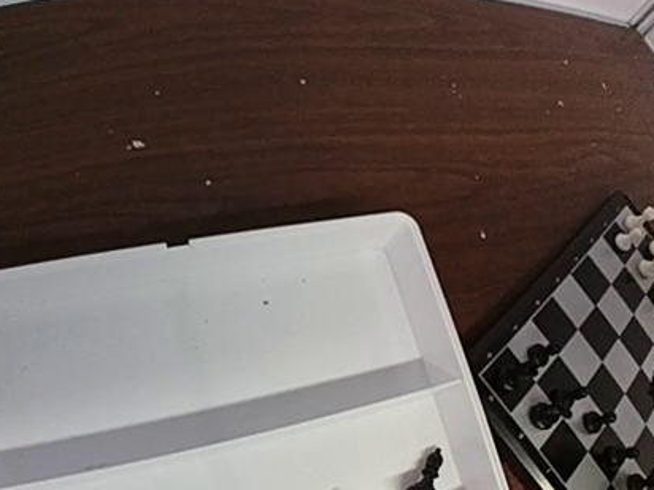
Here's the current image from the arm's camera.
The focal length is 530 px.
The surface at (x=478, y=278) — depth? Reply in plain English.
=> The distance between the lens and the surface at (x=478, y=278) is 36.7 cm.
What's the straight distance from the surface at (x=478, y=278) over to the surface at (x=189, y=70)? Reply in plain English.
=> The distance of the surface at (x=478, y=278) from the surface at (x=189, y=70) is about 25.9 cm.
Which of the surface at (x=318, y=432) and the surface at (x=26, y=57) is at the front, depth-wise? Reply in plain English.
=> Of the surface at (x=318, y=432) and the surface at (x=26, y=57), the one in front from the camera's view is the surface at (x=318, y=432).
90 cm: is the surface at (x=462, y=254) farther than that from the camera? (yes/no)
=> no
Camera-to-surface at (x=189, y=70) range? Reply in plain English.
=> The surface at (x=189, y=70) has a depth from the camera of 37.7 cm.
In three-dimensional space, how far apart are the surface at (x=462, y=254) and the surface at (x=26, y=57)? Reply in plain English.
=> Measured in 3D, the distance from the surface at (x=462, y=254) to the surface at (x=26, y=57) is 35.3 cm.
